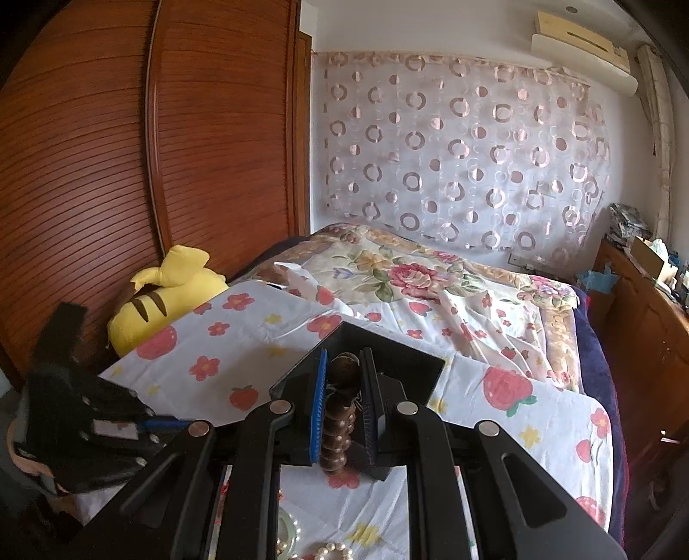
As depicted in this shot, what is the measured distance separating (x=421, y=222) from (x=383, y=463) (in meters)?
2.053

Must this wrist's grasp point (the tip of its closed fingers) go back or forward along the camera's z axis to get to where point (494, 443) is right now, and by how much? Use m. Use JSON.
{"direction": "back", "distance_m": 0.074}

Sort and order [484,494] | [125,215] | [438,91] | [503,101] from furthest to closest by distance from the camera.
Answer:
[438,91] → [503,101] → [125,215] → [484,494]

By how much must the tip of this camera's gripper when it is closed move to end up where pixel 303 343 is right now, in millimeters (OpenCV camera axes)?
(-55, 35, 226)

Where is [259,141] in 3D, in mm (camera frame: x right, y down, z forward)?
(-354, -629, 956)

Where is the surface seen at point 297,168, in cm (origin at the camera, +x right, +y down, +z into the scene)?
(-23.0, -61.7, 122.9)

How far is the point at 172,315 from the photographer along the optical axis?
57.9cm

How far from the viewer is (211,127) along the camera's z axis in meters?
0.729

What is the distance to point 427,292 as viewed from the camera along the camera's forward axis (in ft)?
3.194

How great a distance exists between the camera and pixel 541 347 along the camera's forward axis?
67.5 cm

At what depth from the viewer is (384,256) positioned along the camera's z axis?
1.198 m

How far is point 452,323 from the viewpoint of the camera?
0.792 meters

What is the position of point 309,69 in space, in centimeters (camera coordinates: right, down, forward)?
(-27.9, -184.0, 163.0)

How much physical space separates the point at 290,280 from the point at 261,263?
10.63 inches

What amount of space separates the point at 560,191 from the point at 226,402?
210.4 centimetres

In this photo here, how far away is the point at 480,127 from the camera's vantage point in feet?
4.552

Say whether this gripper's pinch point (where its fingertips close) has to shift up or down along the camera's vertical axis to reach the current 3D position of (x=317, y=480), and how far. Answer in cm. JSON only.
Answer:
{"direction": "down", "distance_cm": 13.6}

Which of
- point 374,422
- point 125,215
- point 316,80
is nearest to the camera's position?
point 374,422

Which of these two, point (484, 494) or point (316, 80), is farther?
point (316, 80)

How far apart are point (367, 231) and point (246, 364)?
3.824 feet

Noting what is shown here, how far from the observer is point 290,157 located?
1.149 m

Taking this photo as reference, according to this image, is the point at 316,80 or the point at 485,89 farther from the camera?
the point at 316,80

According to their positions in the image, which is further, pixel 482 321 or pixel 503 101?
pixel 503 101

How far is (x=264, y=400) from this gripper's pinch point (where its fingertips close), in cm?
19.0

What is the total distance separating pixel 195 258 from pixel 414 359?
0.603 meters

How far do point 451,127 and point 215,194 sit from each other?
1.590 m

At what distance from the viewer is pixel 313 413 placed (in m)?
0.079
